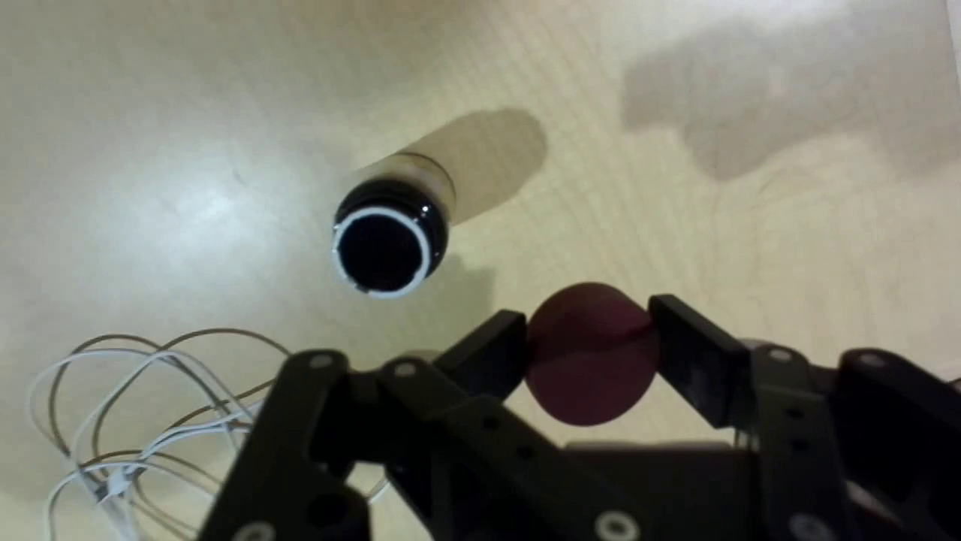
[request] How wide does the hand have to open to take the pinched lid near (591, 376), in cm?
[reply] Roughly 4 centimetres.
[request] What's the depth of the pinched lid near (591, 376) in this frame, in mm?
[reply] Roughly 159 millimetres.
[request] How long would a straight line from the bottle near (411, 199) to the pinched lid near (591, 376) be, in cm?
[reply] Roughly 10 centimetres.
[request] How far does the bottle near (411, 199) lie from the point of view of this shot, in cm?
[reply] Roughly 21 centimetres.
